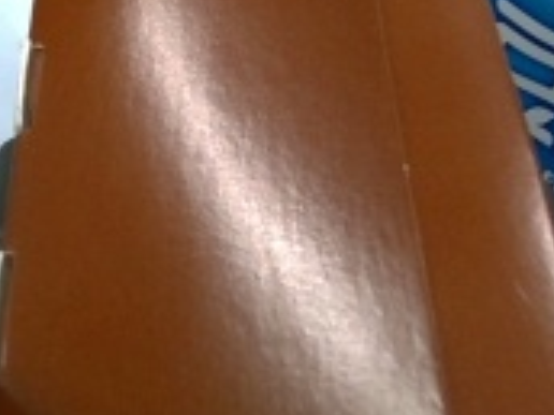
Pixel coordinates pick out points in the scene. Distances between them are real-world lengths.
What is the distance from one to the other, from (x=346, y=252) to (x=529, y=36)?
16.7 centimetres

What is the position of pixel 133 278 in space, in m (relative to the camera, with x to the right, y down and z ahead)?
(-0.015, 0.007, 0.073)

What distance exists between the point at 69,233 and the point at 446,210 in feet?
0.14

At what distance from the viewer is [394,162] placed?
0.08 meters

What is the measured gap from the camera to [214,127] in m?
0.08

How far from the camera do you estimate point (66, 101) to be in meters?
0.08

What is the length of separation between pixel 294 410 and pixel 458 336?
1.8 cm

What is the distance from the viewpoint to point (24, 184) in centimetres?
7.7

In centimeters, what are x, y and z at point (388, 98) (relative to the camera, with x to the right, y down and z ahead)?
(1.3, -1.3, 8.6)

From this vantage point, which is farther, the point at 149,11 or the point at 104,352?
the point at 149,11

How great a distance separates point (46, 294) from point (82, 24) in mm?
37

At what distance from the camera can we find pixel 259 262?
0.246ft

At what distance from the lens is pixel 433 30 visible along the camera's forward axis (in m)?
0.09

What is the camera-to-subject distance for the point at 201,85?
0.09 metres

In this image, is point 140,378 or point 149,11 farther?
point 149,11

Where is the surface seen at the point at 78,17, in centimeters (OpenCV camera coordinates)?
(-2.6, -2.5, 8.9)

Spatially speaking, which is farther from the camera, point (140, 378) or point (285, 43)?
point (285, 43)

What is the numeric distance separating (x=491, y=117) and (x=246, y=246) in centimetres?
3.4

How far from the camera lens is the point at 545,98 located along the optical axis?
22.4cm

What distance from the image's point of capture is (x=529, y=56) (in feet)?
0.72
